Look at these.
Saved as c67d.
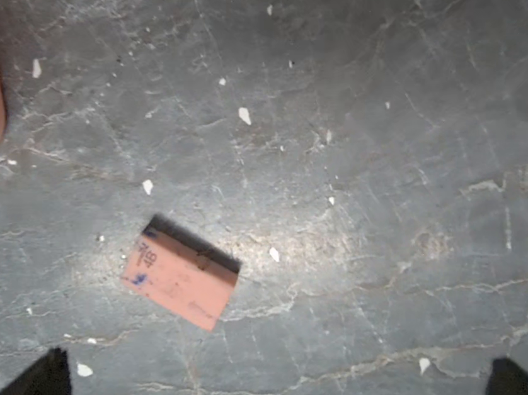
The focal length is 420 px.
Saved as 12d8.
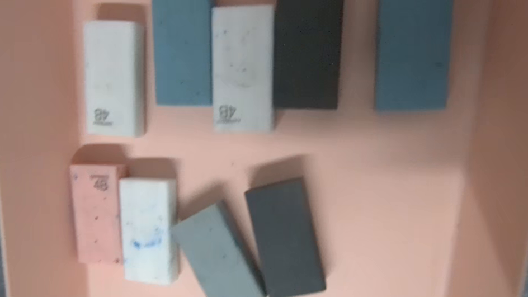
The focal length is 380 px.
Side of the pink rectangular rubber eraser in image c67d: left.
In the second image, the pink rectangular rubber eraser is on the left.
